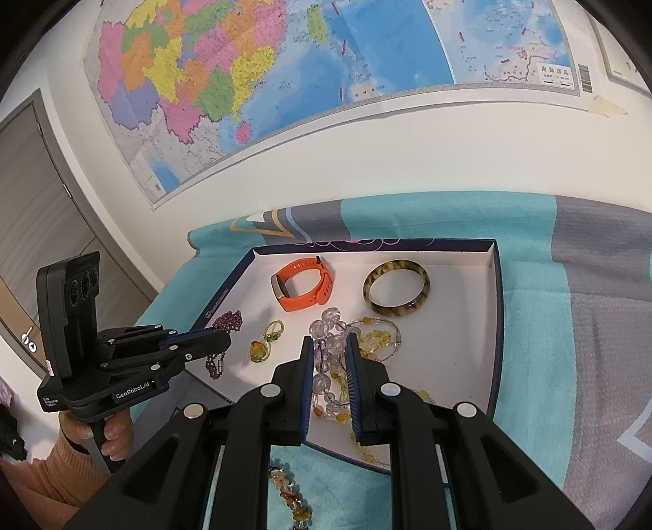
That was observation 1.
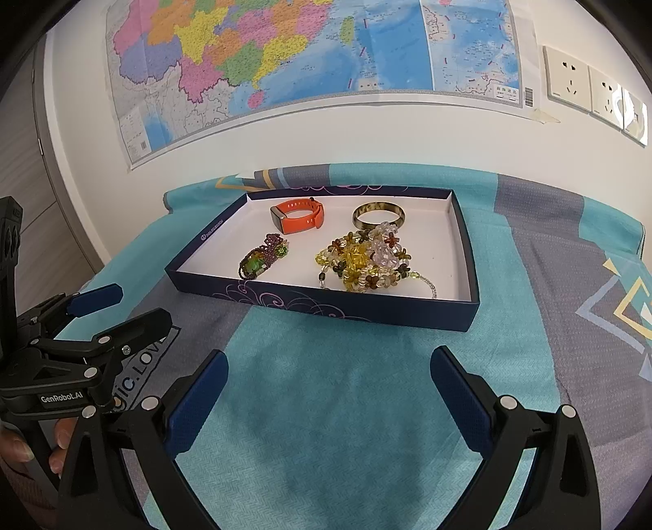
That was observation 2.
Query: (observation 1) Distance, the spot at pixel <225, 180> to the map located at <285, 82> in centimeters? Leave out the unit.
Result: 21.9
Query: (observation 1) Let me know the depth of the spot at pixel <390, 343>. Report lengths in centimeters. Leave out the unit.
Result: 18.6
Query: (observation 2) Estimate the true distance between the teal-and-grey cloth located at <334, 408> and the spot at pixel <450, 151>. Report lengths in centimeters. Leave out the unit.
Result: 34.7
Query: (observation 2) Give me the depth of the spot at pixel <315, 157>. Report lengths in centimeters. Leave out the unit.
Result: 36.8
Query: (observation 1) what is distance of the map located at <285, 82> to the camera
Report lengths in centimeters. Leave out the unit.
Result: 21.4
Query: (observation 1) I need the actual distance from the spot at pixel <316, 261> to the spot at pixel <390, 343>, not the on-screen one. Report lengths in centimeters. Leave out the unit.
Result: 12.8
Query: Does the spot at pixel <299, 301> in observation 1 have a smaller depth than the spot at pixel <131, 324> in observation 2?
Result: nope
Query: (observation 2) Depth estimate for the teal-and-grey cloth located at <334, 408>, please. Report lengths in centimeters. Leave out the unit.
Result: 13.8
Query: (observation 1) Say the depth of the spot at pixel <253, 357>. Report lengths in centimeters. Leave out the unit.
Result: 22.4
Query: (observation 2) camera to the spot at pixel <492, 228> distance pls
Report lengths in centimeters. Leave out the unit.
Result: 23.6
